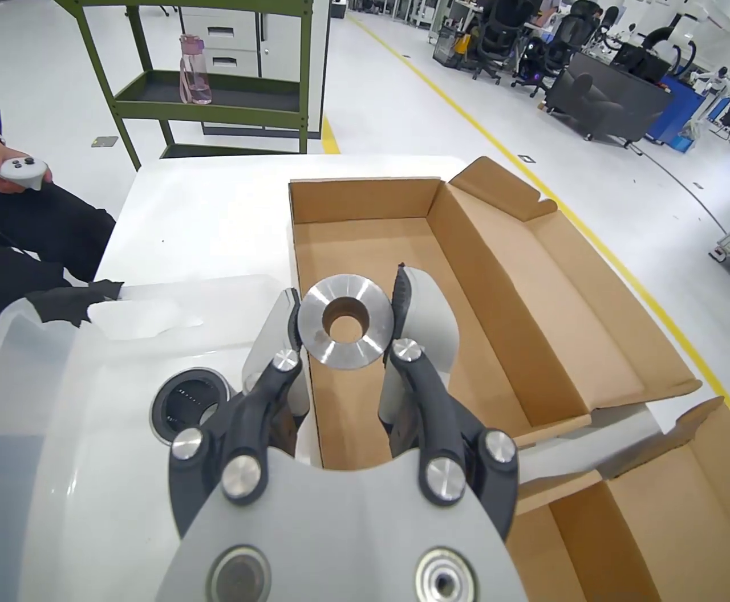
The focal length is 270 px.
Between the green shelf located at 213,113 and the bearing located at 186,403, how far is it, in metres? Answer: 1.04
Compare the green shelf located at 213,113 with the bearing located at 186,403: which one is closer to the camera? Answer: bearing
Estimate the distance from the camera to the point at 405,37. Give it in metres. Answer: 3.89
